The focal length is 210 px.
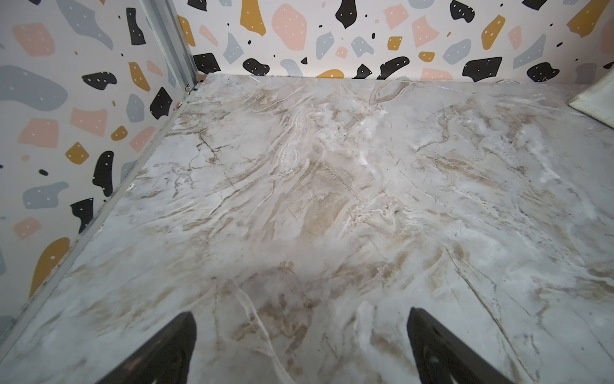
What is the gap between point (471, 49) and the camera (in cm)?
34.2

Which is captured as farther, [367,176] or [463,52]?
[463,52]

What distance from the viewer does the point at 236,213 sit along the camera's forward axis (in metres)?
0.219

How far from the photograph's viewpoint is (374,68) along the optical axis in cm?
36.7

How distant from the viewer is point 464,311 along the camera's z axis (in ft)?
0.529

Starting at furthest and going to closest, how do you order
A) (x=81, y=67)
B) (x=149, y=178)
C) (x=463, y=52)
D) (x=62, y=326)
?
(x=463, y=52)
(x=81, y=67)
(x=149, y=178)
(x=62, y=326)

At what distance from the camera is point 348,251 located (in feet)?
0.630

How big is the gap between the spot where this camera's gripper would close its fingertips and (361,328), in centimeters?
8.3

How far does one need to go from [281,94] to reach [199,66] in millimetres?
153

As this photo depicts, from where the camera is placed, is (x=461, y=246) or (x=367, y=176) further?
(x=367, y=176)

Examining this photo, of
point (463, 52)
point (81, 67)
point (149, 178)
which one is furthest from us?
point (463, 52)

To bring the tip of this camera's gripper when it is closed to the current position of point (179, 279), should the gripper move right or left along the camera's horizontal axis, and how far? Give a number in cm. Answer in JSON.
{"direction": "left", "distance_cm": 10.5}

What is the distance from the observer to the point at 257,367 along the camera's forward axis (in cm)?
14.6

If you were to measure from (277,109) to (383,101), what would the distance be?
16.6 centimetres

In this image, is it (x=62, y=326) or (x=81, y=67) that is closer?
(x=62, y=326)

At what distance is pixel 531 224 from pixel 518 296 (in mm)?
77

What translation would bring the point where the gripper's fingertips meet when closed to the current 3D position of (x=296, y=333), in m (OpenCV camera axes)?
(-0.005, 0.040, 0.061)

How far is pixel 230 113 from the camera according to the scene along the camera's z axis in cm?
32.8

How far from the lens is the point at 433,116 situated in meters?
0.307

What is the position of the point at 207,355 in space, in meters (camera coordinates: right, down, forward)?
(-0.067, 0.101, 0.150)

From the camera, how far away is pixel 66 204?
0.842 ft

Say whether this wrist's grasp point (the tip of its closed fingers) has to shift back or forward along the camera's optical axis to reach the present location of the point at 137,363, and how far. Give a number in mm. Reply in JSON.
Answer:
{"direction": "back", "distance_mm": 30}

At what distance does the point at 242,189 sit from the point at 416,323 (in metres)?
0.196

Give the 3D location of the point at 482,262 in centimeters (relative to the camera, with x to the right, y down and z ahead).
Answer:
(15.1, 5.0, 18.2)

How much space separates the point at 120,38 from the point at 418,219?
457 millimetres

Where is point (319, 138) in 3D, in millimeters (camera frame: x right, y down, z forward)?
(22, -76, 286)

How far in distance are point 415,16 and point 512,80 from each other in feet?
0.682
